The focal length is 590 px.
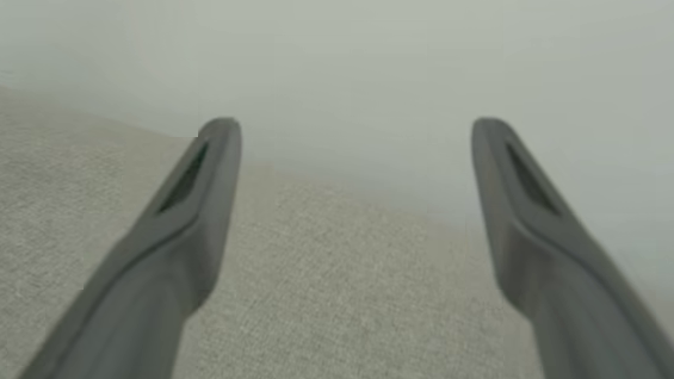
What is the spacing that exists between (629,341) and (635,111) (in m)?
0.460

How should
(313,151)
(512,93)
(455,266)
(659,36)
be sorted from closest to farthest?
1. (455,266)
2. (659,36)
3. (512,93)
4. (313,151)

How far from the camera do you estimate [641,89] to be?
0.459m

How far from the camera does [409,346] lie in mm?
266

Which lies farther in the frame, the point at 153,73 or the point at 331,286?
the point at 153,73

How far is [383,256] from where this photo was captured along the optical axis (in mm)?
328

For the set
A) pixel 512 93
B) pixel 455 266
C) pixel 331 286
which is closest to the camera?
pixel 331 286

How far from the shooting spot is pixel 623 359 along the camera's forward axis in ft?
0.218

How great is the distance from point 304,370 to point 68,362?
187 millimetres

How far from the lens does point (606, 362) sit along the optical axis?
67 millimetres

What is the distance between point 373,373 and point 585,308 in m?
0.189

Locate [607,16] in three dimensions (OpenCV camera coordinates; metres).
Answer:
(0.217, -0.138, 0.443)

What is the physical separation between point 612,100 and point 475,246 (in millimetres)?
213

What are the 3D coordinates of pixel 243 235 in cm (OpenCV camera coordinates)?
(-5.1, 2.4, 32.6)

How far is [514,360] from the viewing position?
26.8 cm

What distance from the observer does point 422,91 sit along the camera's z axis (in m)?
0.530

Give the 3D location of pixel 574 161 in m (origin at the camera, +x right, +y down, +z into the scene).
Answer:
(0.208, -0.025, 0.505)

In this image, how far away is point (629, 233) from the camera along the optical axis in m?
0.513

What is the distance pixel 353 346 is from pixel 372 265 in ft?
0.206

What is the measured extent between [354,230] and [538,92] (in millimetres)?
240

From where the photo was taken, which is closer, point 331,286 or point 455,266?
point 331,286

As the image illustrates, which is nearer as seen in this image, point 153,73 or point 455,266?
point 455,266

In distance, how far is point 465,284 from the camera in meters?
0.317
